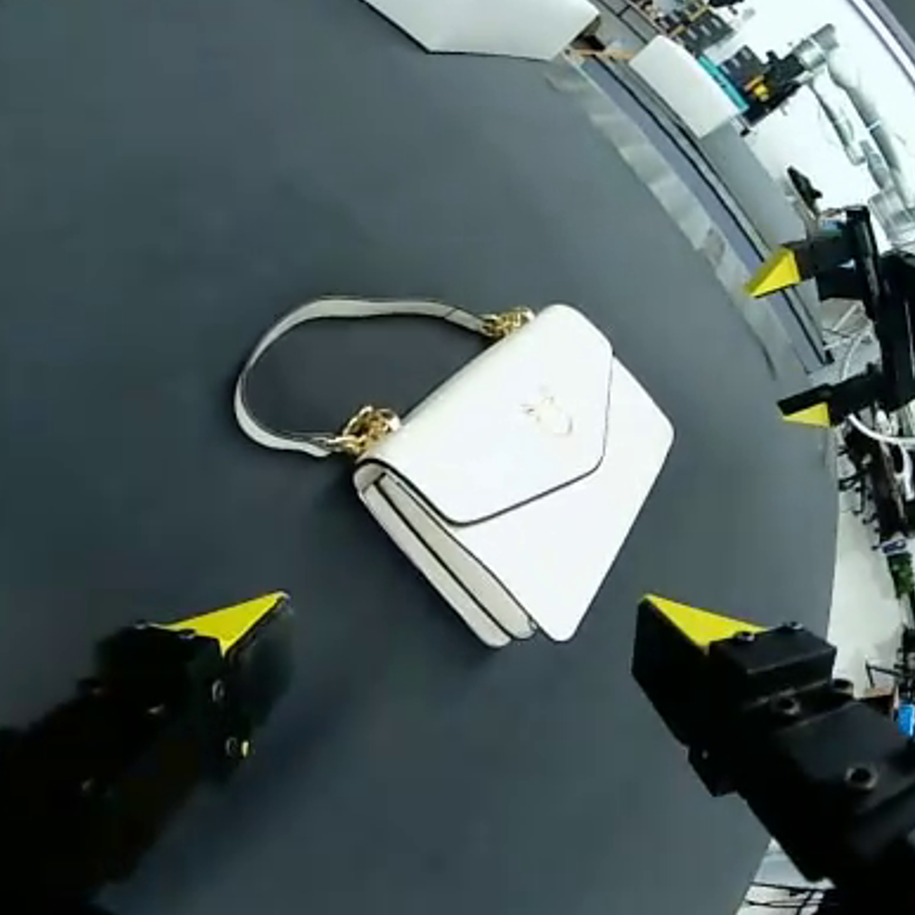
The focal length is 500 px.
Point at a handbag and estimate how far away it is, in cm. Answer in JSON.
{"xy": [507, 485], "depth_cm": 25.5}
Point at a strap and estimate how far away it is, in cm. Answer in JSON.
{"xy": [334, 306], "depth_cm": 29.9}
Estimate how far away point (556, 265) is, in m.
0.459
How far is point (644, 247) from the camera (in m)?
0.601
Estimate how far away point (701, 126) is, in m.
1.191
